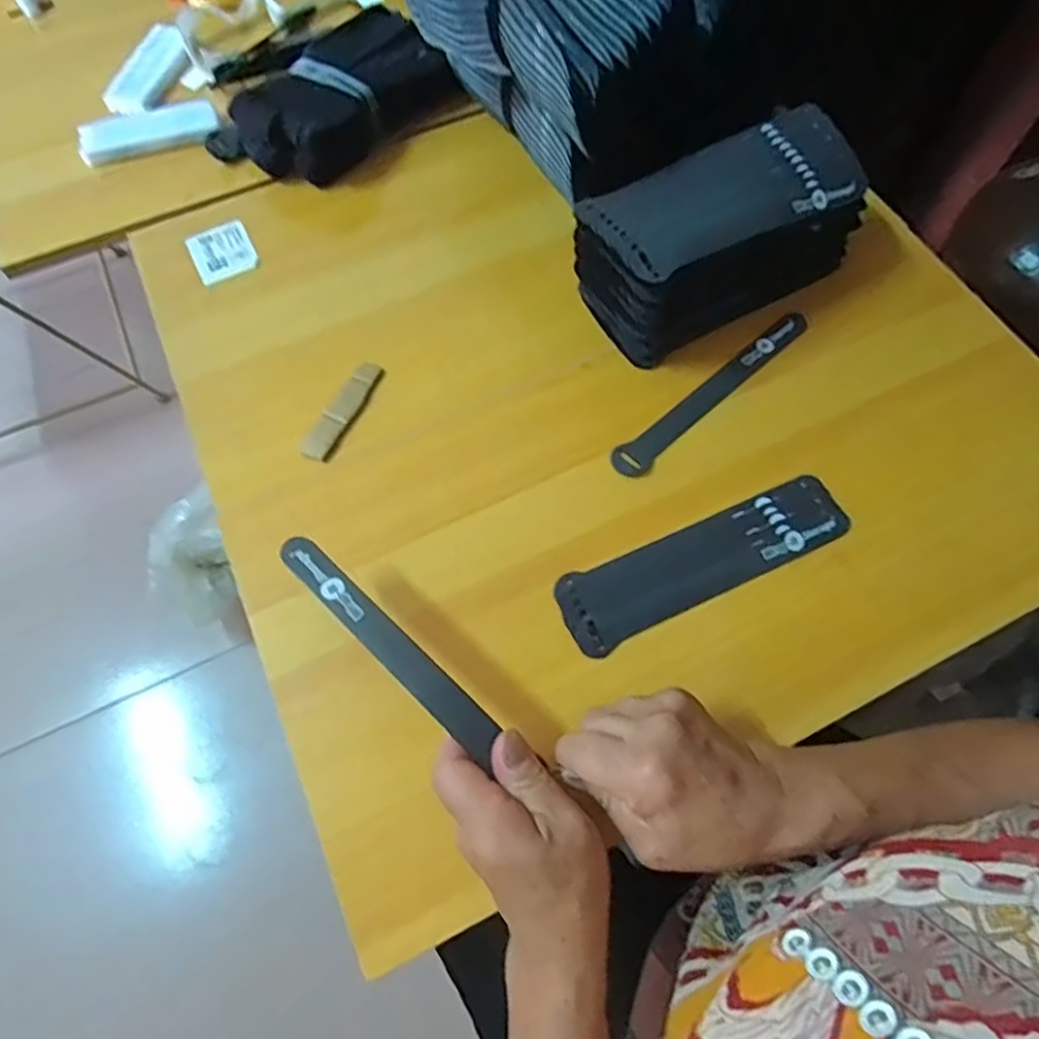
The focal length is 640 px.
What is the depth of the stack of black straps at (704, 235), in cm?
46.7
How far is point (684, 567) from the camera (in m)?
0.409
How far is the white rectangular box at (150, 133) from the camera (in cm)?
58.5
